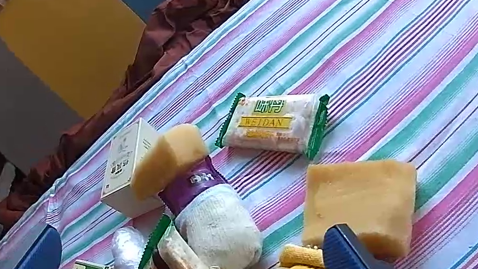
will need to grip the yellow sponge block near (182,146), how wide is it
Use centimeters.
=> 3.5 centimetres
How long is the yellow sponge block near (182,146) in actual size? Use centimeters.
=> 8.3 centimetres
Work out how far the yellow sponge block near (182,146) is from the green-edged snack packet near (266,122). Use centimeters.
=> 7.7 centimetres
